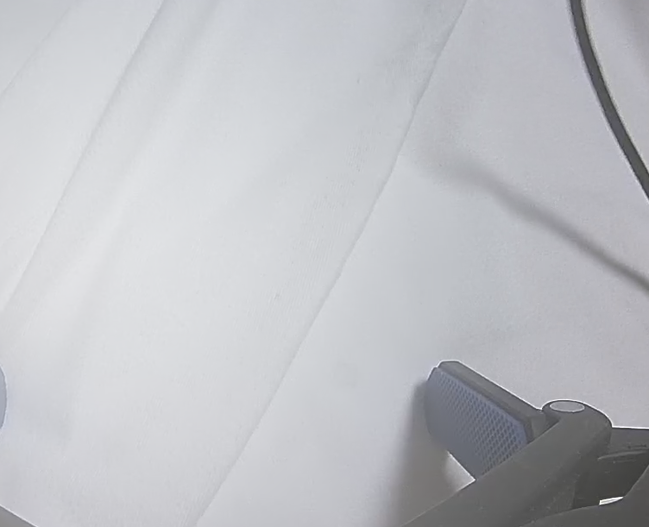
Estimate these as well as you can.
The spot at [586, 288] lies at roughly 16.7 cm from the camera.
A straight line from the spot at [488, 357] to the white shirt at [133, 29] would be 14.0 cm long.
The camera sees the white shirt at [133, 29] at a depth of 18.5 cm.
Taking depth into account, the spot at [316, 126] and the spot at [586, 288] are 8.7 cm apart.
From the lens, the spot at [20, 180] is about 15.4 cm away.
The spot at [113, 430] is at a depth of 13.0 cm.
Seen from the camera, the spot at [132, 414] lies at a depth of 13.2 cm.
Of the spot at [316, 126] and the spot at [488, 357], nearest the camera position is the spot at [488, 357].
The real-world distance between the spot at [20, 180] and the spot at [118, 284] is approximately 4.2 cm.
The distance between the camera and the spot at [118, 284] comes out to 14.5 cm.
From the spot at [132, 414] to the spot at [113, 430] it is 0.5 cm.
